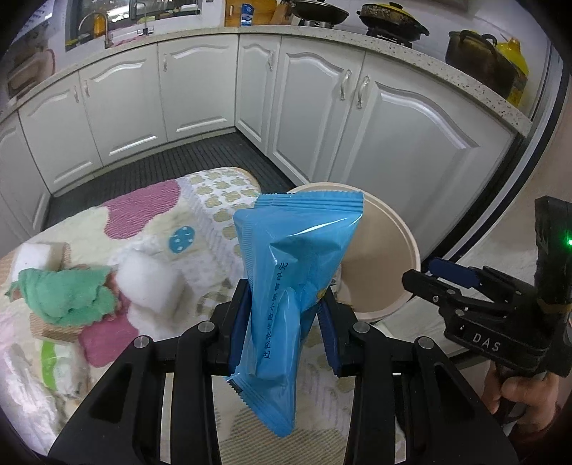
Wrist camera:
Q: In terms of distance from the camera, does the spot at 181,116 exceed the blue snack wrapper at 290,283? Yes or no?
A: yes
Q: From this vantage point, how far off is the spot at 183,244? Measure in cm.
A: 21.0
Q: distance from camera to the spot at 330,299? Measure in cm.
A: 9.7
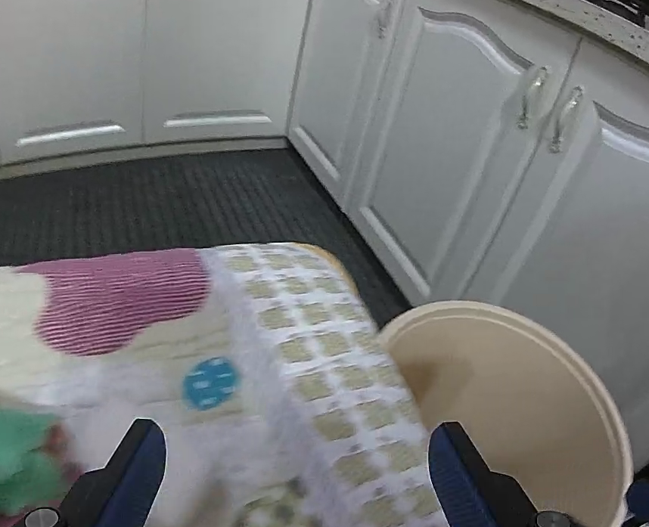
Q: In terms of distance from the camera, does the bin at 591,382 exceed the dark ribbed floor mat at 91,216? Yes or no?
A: no
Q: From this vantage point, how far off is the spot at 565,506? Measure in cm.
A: 36.8
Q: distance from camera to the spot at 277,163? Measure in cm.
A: 146.0
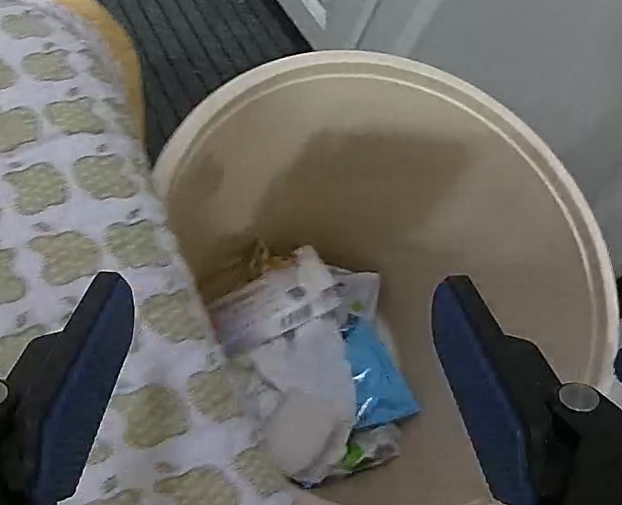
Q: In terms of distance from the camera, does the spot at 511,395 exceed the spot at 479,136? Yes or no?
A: no
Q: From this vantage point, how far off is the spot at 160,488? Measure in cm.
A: 14.1
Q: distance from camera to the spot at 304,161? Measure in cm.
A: 37.5
